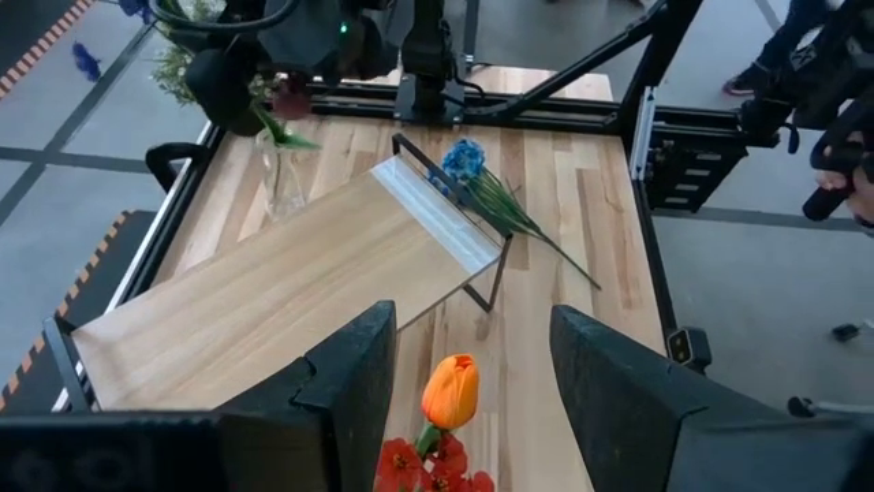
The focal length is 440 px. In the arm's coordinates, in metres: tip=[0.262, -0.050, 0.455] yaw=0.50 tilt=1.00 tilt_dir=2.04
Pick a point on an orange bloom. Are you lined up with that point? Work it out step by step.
Orange bloom: at (451, 390)
Spot straight below the gripper: below the picture
Error right in the picture ≈ 0.004 m
Error up in the picture ≈ 0.048 m
Picture right, in the arm's axes = (cos(yaw), sin(yaw)) = (cos(0.50), sin(0.50)) = (0.878, 0.479)
Picture up, in the arm's axes = (-sin(yaw), cos(yaw)) = (-0.479, 0.878)
Move = error right * picture right + error up * picture up = 0.004 * (0.878, 0.479) + 0.048 * (-0.479, 0.878) = (-0.019, 0.044) m
Target = tip + move = (0.262, -0.050) + (-0.019, 0.044) = (0.243, -0.006) m
Length of the move = sqrt((-0.019)^2 + 0.044^2) = 0.048 m
Lined up (within 0.02 m)? 0.048 >= 0.02, so no
